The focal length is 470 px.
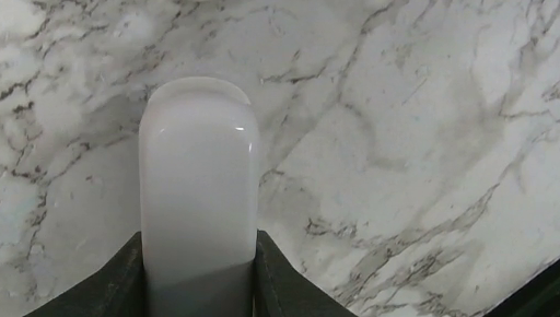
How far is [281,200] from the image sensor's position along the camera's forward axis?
0.206 metres

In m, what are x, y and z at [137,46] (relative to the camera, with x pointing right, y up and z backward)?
(-0.050, 0.039, -0.162)

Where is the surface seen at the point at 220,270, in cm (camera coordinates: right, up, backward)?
(-1.5, -2.7, -11.3)

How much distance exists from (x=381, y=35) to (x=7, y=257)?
173 mm

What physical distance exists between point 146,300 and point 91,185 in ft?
0.218

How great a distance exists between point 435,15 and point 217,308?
0.168m

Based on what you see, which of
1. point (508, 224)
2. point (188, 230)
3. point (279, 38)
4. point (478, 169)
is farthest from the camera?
point (508, 224)

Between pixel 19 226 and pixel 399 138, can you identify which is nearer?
pixel 19 226

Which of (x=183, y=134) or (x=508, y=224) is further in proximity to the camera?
(x=508, y=224)

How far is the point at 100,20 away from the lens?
154 mm

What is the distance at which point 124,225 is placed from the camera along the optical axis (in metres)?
0.175

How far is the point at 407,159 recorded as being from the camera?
23.5 centimetres

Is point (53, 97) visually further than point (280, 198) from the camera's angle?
No

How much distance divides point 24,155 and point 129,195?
1.55 inches

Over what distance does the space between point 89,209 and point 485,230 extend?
0.708 feet

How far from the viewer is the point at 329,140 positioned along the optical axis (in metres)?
0.211

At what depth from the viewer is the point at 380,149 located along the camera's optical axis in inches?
8.88

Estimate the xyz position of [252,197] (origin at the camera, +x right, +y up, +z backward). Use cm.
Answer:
(-0.7, -0.9, -10.9)

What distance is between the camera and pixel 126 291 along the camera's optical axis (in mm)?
95

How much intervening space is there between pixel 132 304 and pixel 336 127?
0.131m

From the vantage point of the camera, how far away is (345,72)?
8.09 inches

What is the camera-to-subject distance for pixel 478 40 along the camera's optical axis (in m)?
0.238

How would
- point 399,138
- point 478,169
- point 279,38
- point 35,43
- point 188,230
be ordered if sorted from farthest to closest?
point 478,169 → point 399,138 → point 279,38 → point 35,43 → point 188,230
